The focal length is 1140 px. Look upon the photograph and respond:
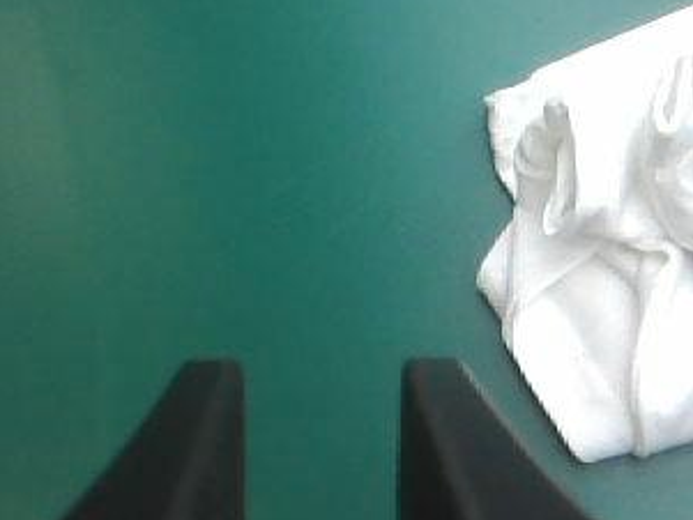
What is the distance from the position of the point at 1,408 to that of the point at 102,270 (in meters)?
0.064

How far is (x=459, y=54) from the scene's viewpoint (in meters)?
0.447

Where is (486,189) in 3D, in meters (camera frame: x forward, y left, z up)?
(0.431, -0.053, 0.027)

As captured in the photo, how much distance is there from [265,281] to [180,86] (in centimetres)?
9.3

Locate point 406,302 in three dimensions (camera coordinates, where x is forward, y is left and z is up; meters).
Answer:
(0.425, -0.022, -0.016)

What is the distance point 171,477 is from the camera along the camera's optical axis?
9.3cm

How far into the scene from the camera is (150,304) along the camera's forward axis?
1.450ft

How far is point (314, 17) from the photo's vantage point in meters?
0.463

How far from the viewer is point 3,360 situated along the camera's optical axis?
17.58 inches

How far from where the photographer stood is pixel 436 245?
0.429 metres

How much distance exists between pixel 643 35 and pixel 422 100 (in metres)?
0.087

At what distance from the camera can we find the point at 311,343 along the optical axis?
1.401ft

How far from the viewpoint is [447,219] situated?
16.96 inches

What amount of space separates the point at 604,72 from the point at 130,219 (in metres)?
0.193

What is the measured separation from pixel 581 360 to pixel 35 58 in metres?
0.258

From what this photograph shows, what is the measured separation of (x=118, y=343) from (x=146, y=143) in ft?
0.270

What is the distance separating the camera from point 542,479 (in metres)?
0.093

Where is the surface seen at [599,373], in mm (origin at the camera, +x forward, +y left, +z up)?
(395, -86, -38)
